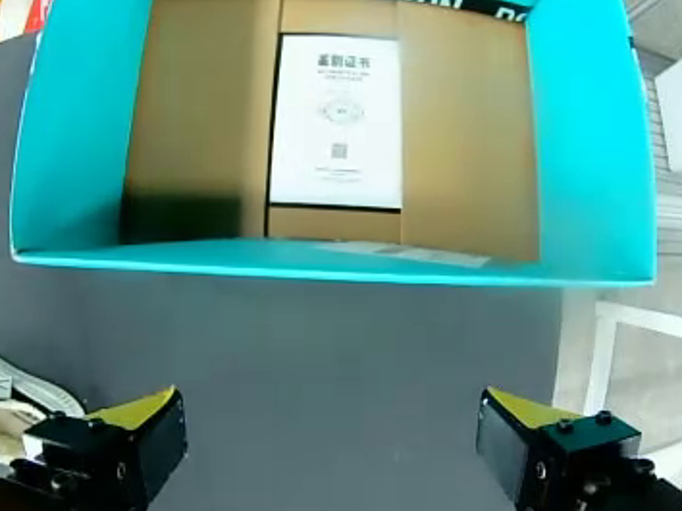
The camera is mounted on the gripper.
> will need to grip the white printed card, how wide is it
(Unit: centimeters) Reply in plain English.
About 11.1 cm, judging by the image.
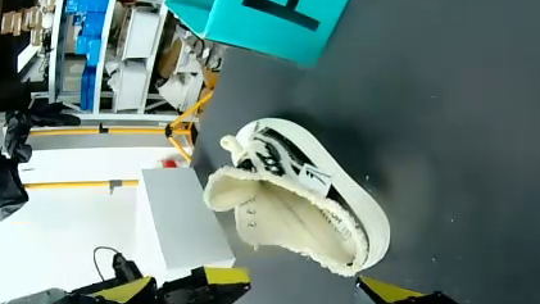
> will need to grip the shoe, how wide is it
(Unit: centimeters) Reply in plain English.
About 12.4 cm, judging by the image.
